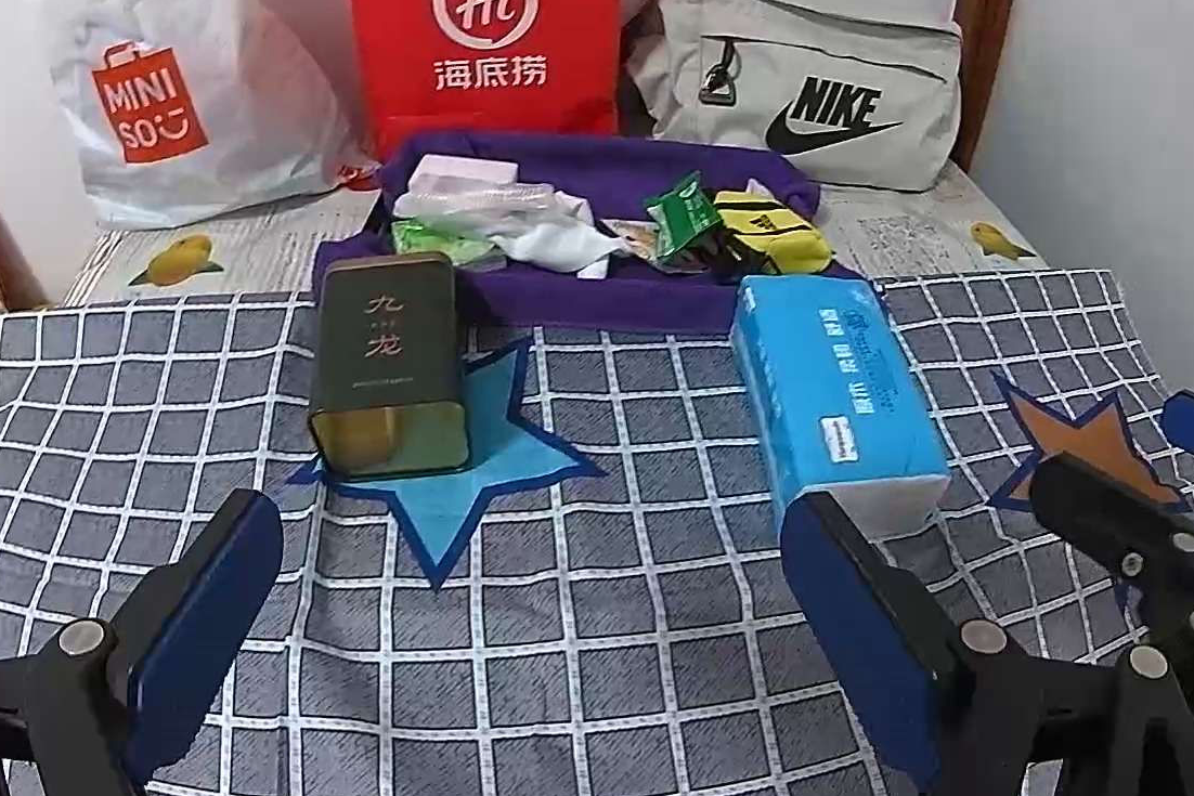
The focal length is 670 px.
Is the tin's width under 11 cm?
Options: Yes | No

Yes

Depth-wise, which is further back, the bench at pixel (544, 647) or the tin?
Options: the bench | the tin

the tin

